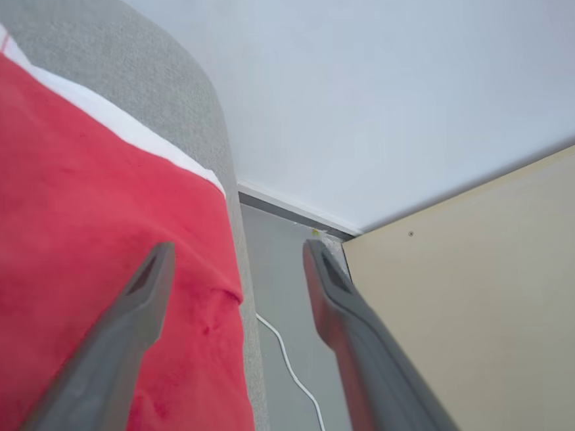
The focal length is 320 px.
Q1. How much is the distance from point (363,75) to the beige panel @ (518,294) (centimeters)? Number only.
A1. 51.9

Q2. How much is the distance from point (261,12) to point (255,122) (centimeters)? Number only.
A2. 17.8

Q3. How much is the distance from point (498,77) to point (289,395) (centimeters)? Number only.
A3. 67.4

Q4. How much is the distance from point (439,324) to point (221,145) (centimeters)? Number only.
A4. 70.2

